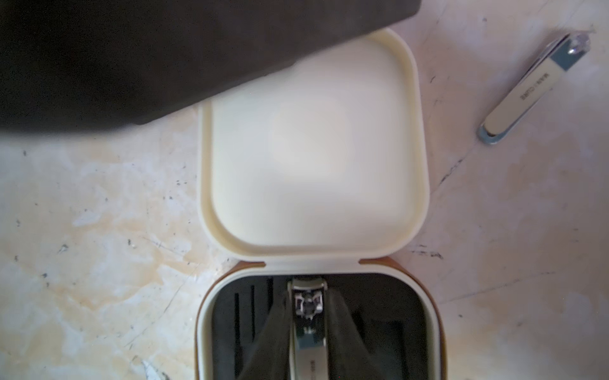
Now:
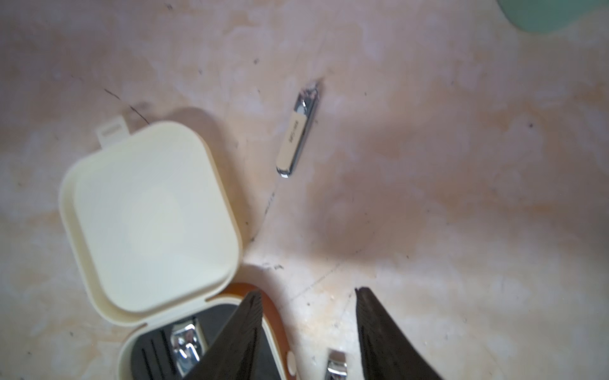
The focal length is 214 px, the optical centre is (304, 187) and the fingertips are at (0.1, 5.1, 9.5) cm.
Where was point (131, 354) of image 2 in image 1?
[220, 294]
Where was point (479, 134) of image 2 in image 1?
out of view
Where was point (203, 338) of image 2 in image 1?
[332, 308]
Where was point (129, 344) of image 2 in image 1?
[228, 283]
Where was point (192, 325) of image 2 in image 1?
[322, 286]
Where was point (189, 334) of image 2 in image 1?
[317, 296]
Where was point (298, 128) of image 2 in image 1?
[544, 84]
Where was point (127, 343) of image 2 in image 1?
[225, 281]
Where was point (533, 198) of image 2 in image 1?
out of view
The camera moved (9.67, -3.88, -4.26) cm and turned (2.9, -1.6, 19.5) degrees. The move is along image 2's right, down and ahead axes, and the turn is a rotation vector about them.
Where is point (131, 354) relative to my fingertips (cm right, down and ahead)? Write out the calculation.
In image 1: (220, 294)
Lens distortion: small
Corrected for the turn = (220, 294) rotated by (-2.9, 1.6, -19.5) degrees = (267, 328)
Disparity in x = 267 − 131 = 136 px
Pixels from centre = 267 − 304 = -37 px
Depth = (focal length × move right − pixels from centre × move ahead) / disparity = (214 × 9.67 − (-37) × (-4.26)) / 136 = (2069.38 − 157.62) / 136 = 1911.76 / 136 = 14.1 cm
Right of the camera ≈ -11.5 cm
Down from the camera ≈ 10.3 cm
From the fingertips = (right, down, depth) − fingertips = (-11.5, 10.3, 14.1) − (0.1, 5.1, 9.5) = (-11.6, 5.2, 4.6) cm
Between the fingers? no
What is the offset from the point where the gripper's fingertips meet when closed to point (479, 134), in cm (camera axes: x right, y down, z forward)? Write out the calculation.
In image 1: out of view, so can't triangulate
Depth ≈ 14.2 cm
Right of the camera ≈ 11.6 cm
Down from the camera ≈ -3.3 cm
From the fingertips = (right, down, depth) − fingertips = (11.6, -3.3, 14.2) − (0.1, 5.1, 9.5) = (11.5, -8.4, 4.7) cm
Between the fingers? no
